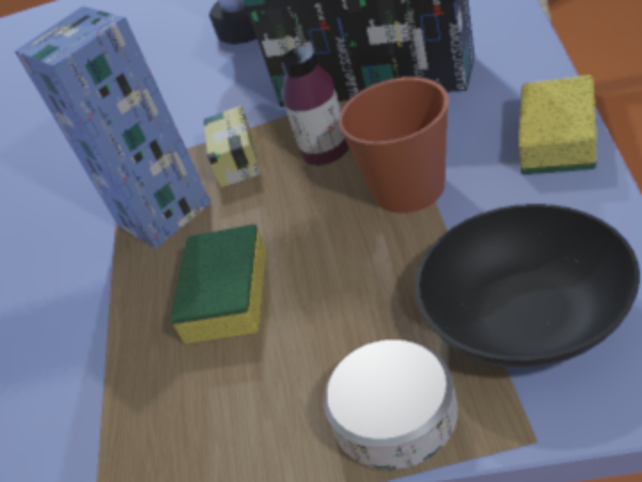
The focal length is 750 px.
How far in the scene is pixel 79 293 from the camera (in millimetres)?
691

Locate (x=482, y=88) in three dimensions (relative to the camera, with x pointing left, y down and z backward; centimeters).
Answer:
(-15.7, -14.8, -76.2)

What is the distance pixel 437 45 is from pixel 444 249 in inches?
10.11

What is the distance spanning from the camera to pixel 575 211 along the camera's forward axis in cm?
55.0

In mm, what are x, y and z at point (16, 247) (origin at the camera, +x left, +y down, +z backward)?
(319, 6, -773)

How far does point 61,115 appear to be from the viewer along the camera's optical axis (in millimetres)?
645

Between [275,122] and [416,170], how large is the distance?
245 mm

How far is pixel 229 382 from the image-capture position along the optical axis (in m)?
0.56

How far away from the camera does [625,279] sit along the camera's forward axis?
1.677 feet

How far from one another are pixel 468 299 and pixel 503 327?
0.04 m

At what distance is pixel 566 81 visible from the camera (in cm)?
67.9

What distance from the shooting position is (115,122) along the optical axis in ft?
2.08

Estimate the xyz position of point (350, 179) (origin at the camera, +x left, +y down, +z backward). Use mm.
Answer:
(-27, -56, -709)

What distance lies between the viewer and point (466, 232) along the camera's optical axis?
573mm

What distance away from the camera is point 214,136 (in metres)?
0.75
